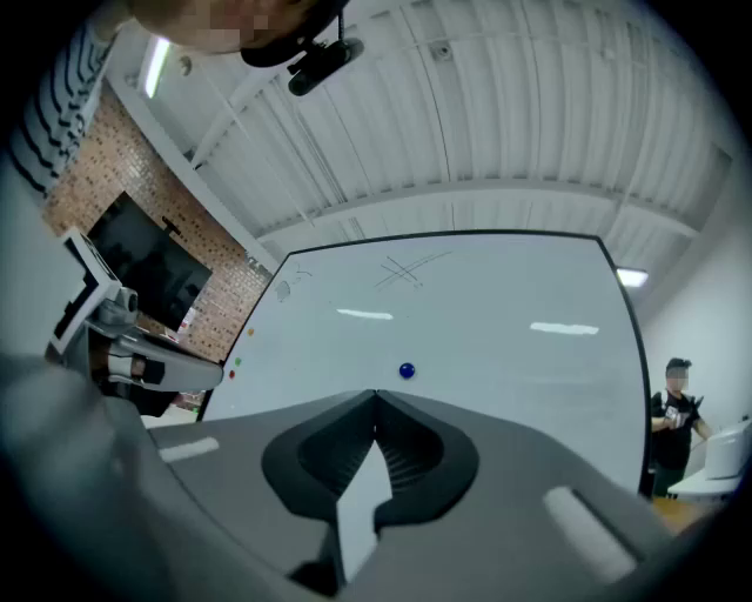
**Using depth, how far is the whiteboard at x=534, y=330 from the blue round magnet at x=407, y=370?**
25.8 cm

